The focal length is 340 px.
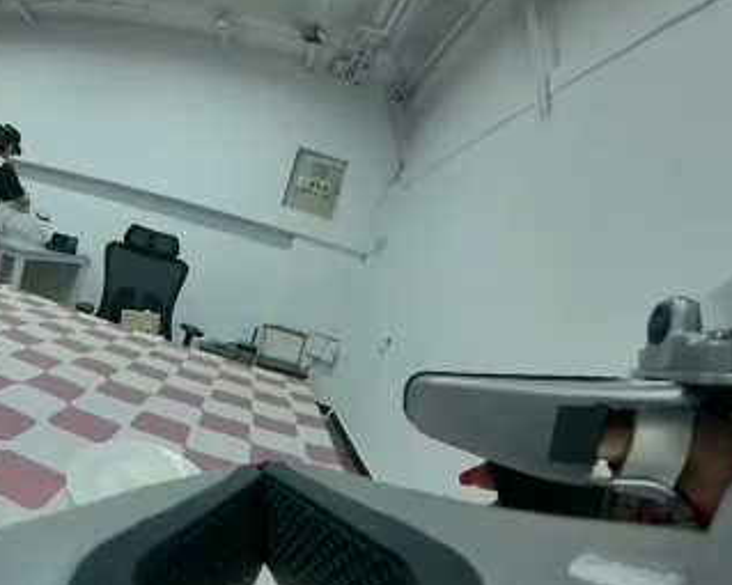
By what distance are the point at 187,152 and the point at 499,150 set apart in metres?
2.332

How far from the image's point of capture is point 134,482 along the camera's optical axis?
0.895ft

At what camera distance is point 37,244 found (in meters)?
1.766

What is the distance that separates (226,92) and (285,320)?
2081 mm

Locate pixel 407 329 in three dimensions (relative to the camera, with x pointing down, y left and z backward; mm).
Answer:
(224, -257, -2205)

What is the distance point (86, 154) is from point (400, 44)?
2.864 meters

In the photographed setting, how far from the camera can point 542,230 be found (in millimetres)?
1404

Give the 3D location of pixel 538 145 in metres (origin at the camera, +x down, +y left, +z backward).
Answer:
(-0.628, -0.779, -1.497)

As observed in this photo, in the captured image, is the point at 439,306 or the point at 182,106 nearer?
the point at 439,306

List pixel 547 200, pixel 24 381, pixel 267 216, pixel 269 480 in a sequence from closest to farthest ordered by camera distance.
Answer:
pixel 269 480 < pixel 24 381 < pixel 547 200 < pixel 267 216

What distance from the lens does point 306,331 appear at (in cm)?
294.8

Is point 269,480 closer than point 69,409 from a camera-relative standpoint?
Yes

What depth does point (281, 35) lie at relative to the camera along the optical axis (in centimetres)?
250.3

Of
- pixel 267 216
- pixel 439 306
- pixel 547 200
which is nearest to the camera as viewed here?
pixel 547 200

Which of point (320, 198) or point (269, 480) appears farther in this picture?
point (320, 198)

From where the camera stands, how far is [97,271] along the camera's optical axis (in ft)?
7.717

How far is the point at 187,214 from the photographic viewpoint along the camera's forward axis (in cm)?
260.1

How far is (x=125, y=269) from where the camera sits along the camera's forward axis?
1.611 metres

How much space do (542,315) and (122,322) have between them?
192.6 cm

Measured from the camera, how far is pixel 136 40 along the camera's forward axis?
2305mm

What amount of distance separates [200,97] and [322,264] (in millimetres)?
1835

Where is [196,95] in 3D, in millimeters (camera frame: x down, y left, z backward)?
(-1766, 1365, -2528)

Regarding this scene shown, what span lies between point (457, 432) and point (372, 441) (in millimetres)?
2178
